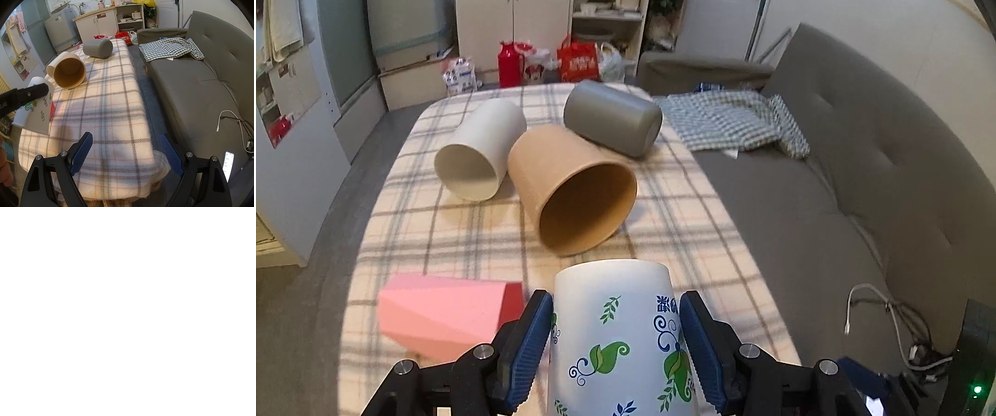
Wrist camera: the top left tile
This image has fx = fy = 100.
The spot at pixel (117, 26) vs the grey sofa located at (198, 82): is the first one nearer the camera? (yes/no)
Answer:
No.
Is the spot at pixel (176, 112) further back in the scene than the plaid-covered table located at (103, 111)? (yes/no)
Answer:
Yes.
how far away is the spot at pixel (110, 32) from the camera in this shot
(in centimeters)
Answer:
142.6
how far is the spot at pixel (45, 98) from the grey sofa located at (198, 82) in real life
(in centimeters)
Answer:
66.4
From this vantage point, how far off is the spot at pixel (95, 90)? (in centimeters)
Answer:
22.0
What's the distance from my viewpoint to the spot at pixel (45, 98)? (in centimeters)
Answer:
12.2
